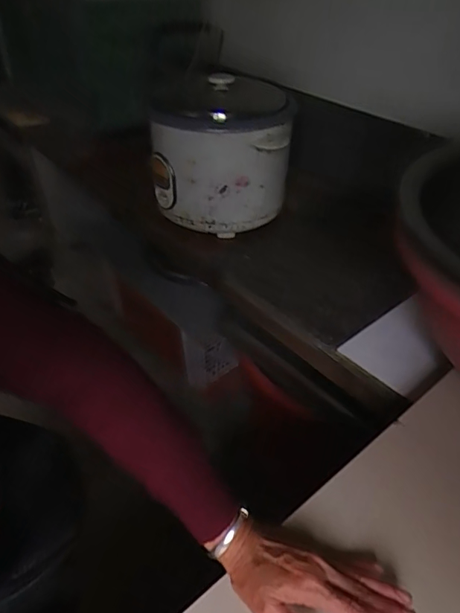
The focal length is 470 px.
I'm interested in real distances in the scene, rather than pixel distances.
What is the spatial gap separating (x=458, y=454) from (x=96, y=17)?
1361 mm

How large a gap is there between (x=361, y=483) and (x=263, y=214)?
1.861ft

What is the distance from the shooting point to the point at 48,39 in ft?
4.34

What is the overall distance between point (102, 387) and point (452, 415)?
0.42 metres

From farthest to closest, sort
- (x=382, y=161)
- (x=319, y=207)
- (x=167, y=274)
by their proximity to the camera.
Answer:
(x=167, y=274)
(x=319, y=207)
(x=382, y=161)

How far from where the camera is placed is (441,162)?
83.3 cm

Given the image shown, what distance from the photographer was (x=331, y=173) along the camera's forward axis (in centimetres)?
118.1

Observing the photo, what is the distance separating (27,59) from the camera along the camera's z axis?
1.41 metres

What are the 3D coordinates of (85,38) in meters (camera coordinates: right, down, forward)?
(-0.399, -0.744, 1.295)

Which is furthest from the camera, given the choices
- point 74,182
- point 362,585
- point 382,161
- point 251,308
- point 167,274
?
point 74,182

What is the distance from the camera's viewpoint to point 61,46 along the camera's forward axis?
4.337 ft

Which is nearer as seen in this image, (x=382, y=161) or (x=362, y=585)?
(x=362, y=585)

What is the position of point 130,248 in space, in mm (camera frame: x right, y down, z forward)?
(-288, -167, 1353)

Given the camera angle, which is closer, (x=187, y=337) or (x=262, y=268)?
(x=262, y=268)

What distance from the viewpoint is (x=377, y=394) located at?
685 millimetres

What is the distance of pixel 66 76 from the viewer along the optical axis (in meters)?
1.35

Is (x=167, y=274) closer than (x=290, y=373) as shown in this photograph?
No

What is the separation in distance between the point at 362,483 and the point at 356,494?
1.5cm

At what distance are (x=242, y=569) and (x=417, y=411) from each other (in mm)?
291

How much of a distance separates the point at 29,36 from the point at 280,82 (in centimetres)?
74.8

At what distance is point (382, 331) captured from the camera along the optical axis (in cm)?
75.1

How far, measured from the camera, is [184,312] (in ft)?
4.27

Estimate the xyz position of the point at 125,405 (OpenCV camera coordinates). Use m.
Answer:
(-0.088, 0.083, 0.391)
